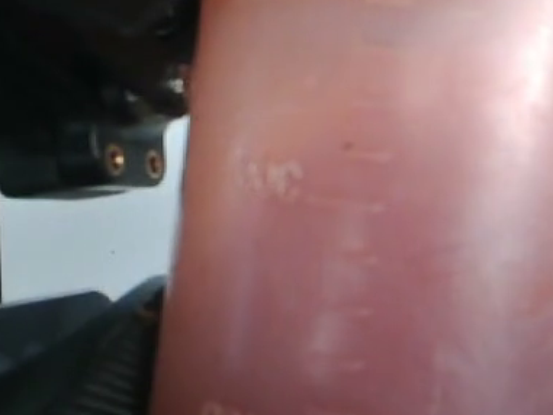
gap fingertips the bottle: 5.1 cm
